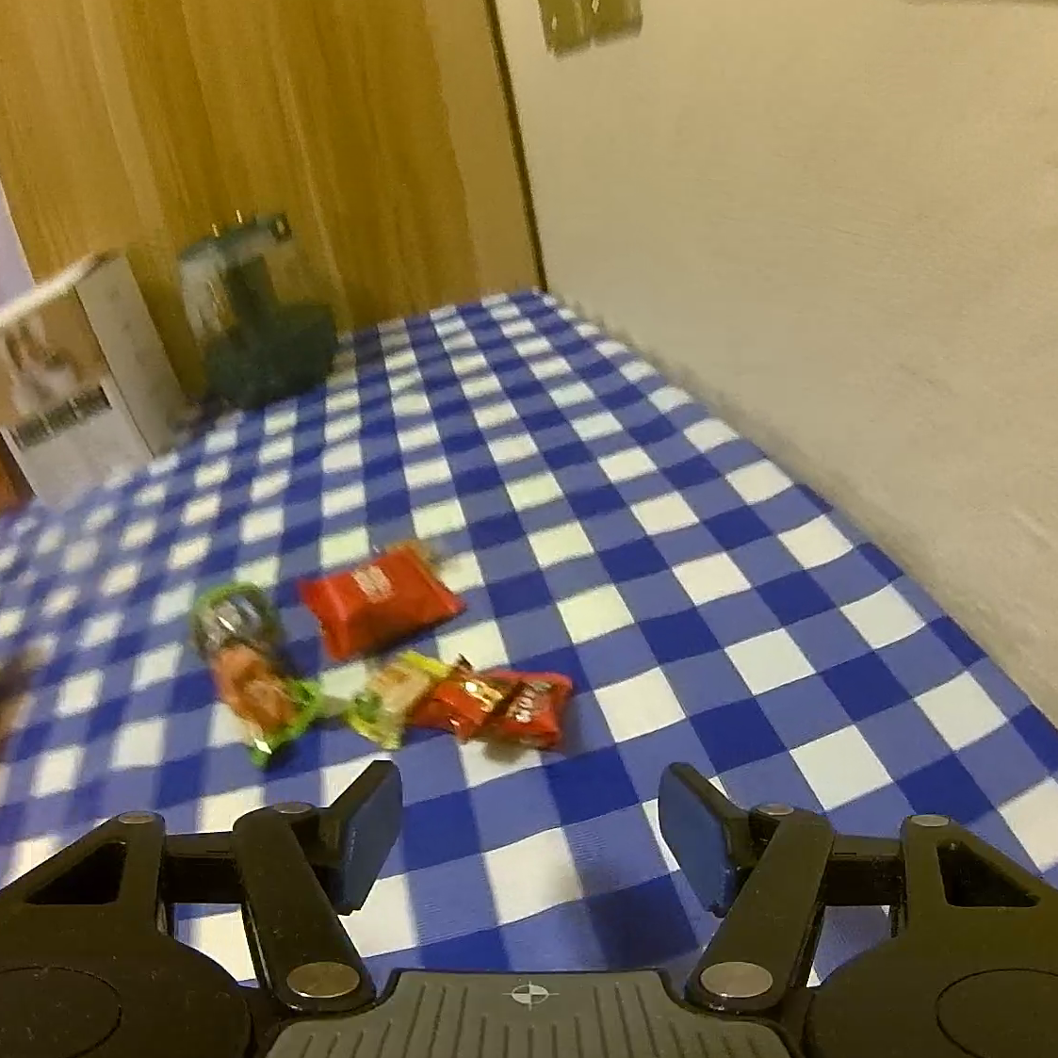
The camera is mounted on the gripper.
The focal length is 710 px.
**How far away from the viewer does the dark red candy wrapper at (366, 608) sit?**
30.2 cm

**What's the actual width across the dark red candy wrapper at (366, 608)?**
3.8 cm

